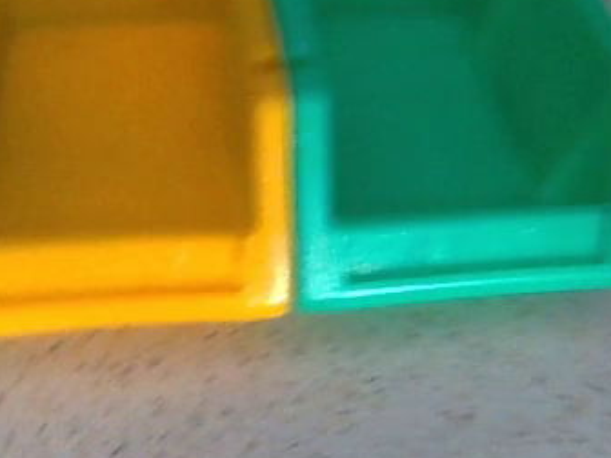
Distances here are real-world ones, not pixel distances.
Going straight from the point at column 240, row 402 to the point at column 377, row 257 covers 6.6 cm.
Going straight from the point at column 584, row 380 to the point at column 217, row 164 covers 15.9 cm.
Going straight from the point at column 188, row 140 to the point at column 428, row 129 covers 10.4 cm.
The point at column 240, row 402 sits 23.9 cm from the camera.
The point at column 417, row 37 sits 34.2 cm from the camera.
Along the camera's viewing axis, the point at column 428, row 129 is 30.9 cm out.
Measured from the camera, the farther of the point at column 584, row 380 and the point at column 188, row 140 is the point at column 188, row 140.
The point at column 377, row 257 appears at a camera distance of 22.3 cm.
